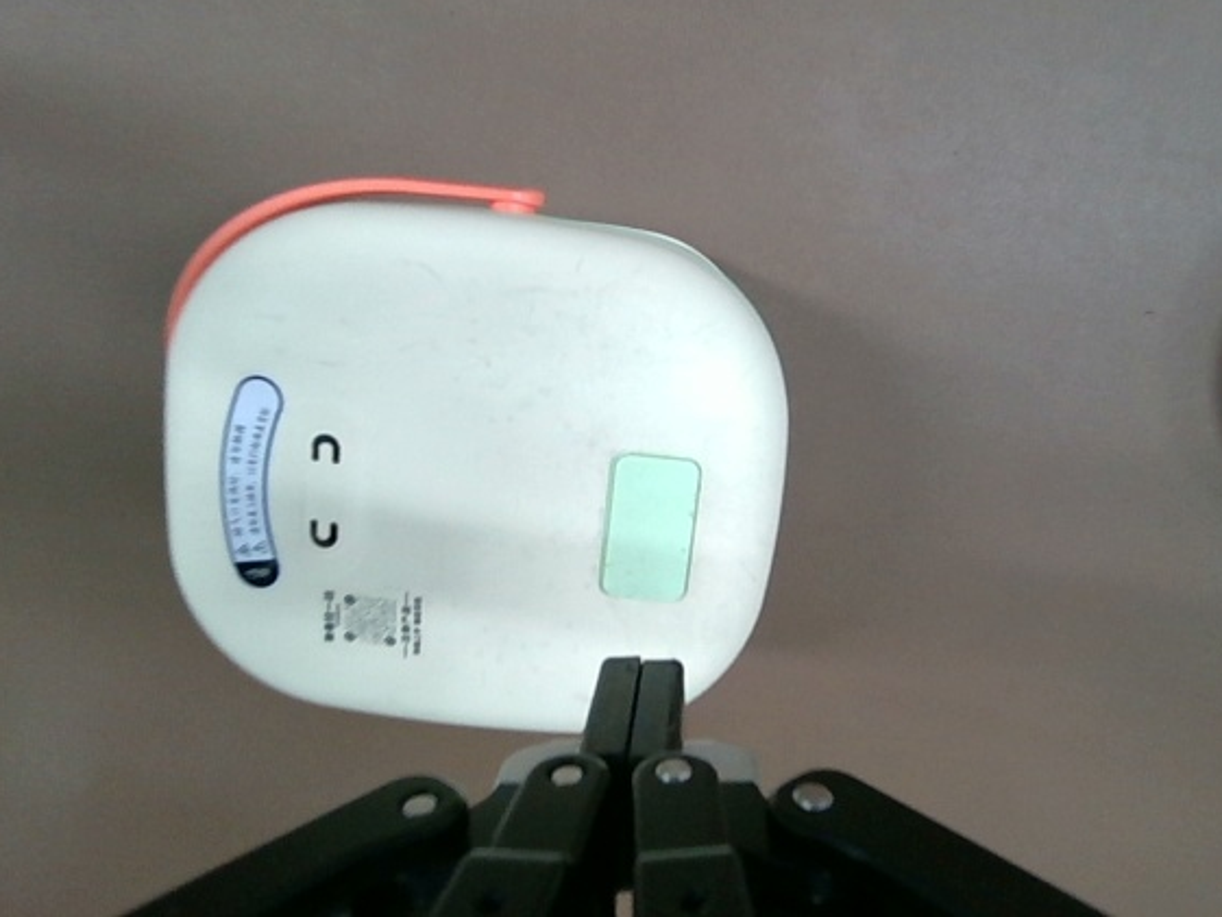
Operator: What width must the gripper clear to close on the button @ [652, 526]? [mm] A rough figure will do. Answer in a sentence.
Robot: The breadth of the button @ [652, 526] is about 25 millimeters.
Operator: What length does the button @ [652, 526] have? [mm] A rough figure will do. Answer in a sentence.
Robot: End to end, the button @ [652, 526] spans about 45 millimeters.
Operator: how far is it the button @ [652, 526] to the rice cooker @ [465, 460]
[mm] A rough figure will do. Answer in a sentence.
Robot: The distance from the button @ [652, 526] to the rice cooker @ [465, 460] is 56 millimeters.
